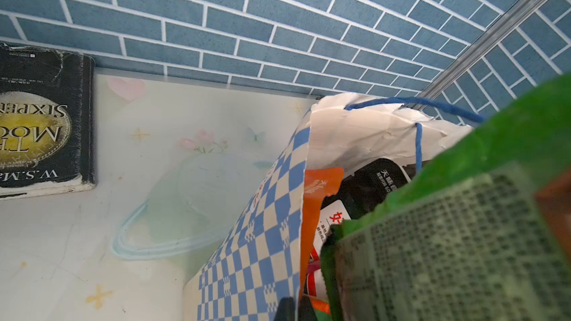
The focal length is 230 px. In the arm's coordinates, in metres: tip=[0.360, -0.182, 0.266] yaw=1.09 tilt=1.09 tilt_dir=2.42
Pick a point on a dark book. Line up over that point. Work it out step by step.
Dark book: pixel (34, 112)
Going straight down, the gripper lands at: (211, 319)
Error right in the picture ≈ -0.269 m
Error up in the picture ≈ 0.215 m
Picture right, in the arm's axes = (cos(yaw), sin(yaw)) = (cos(1.09), sin(1.09)) = (0.462, 0.887)
Picture up, in the arm's axes = (-sin(yaw), cos(yaw)) = (-0.887, 0.462)
Move = error right × picture right + error up × picture up = -0.269 × (0.462, 0.887) + 0.215 × (-0.887, 0.462) = (-0.315, -0.139) m
Target = tip + move = (0.360, -0.182) + (-0.315, -0.139) = (0.045, -0.321) m
Length of the move = √((-0.315)² + (-0.139)²) = 0.344 m
Lined up already (within 0.02 m)? 0.344 ≥ 0.02, so no
